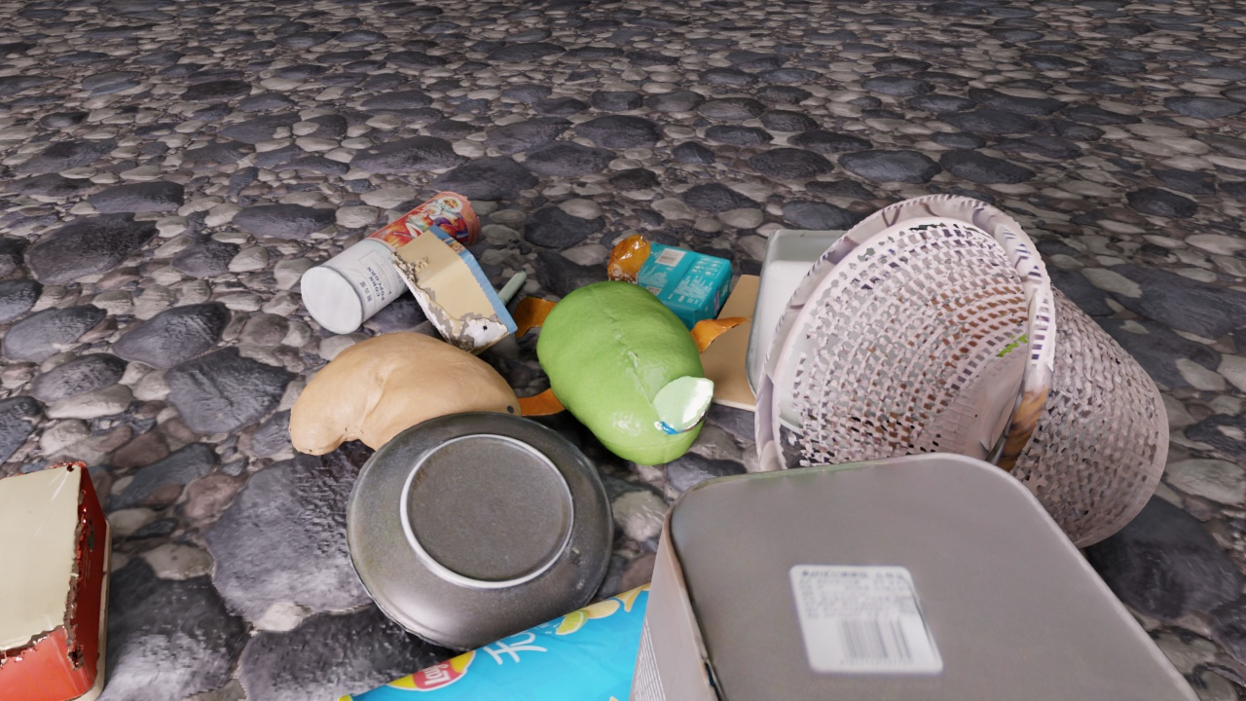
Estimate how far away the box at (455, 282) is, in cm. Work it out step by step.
Endpoints: (418, 236), (489, 347)
Real size ≈ 12.1 cm
Apparent size = √((489 − 418)² + (347 − 236)²) = 132 px
Focal length ≈ 890 px
Distance = focal length × real size / apparent size = 890 × 12.1 / 132 = 81.6 cm
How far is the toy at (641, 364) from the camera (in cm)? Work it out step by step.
Endpoints: (514, 310), (714, 398)
Real size ≈ 18.4 cm
Apparent size = √((714 − 514)² + (398 − 310)²) = 219 px
Distance = focal length × real size / apparent size = 890 × 18.4 / 219 = 74.8 cm
